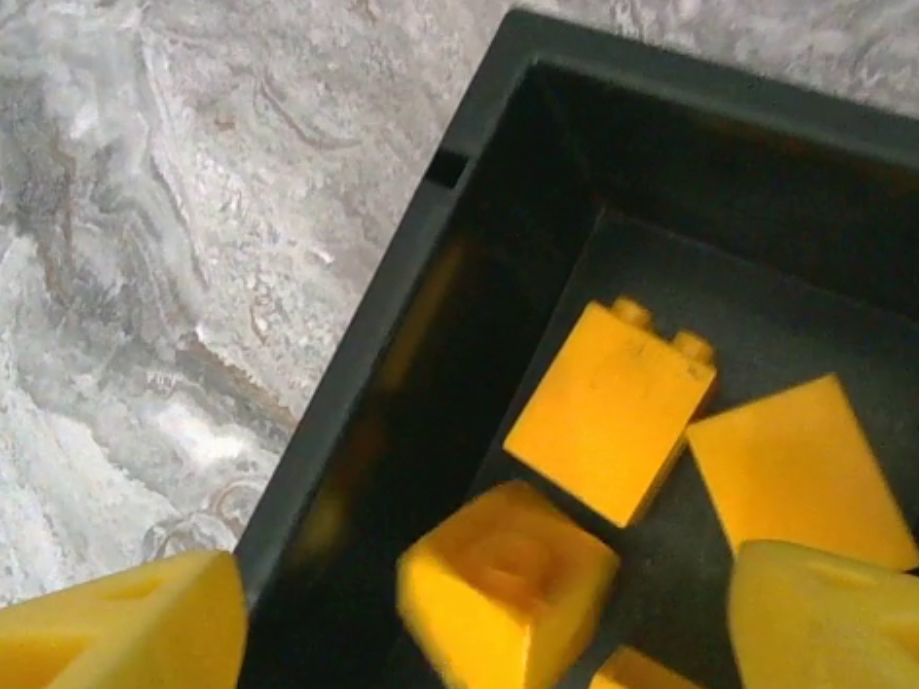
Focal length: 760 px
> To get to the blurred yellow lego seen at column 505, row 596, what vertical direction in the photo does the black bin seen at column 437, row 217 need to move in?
Down.
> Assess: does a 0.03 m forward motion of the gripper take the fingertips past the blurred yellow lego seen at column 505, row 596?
No.
